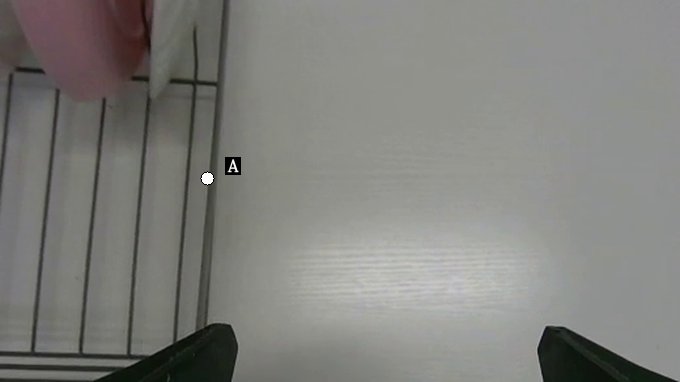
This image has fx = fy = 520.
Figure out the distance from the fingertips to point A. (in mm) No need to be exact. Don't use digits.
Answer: Two hundred seventy-one millimetres.
